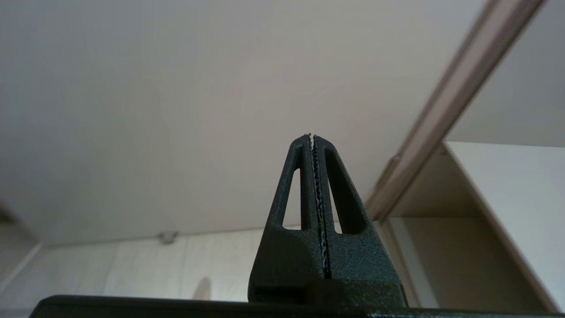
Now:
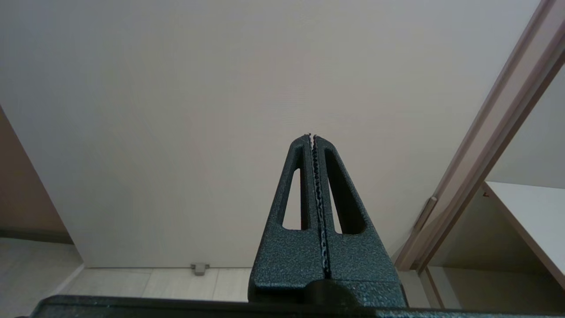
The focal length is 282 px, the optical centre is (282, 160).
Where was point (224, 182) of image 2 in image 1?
[183, 154]
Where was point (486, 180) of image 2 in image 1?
[445, 140]
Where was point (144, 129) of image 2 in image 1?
[82, 103]
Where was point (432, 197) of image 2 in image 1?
[396, 156]
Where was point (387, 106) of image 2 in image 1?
[353, 69]
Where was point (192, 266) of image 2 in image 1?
[160, 235]
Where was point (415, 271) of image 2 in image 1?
[377, 222]
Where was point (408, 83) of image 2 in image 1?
[376, 45]
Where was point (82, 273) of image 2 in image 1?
[41, 251]
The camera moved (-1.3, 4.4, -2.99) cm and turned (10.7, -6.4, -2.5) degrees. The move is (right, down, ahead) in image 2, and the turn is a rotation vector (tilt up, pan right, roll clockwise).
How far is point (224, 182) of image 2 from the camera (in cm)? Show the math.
In image 1: (183, 154)
Lens distortion: small
Without the rotation = (183, 154) rotated by (-10.7, 6.4, 2.5) degrees = (216, 203)
Parallax in y = 203 - 182 = 21 px
Pixels from centre = 203 - 160 = 43 px
Depth = (focal length · move down - pixels from centre · move ahead) / parallax = (282 · 4.4 - 43 · (-2.99)) / 21 = (1240.8 - (-128.57)) / 21 = 1369.37 / 21 = 65.2 cm
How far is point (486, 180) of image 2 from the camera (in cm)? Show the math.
In image 1: (445, 140)
Lens distortion: small
Without the rotation = (445, 140) rotated by (-10.7, 6.4, 2.5) degrees = (491, 202)
Parallax in y = 202 - 180 = 22 px
Pixels from centre = 202 - 160 = 42 px
Depth = (focal length · move down - pixels from centre · move ahead) / parallax = (282 · 4.4 - 42 · (-2.99)) / 22 = (1240.8 - (-125.58)) / 22 = 1366.38 / 22 = 62.1 cm
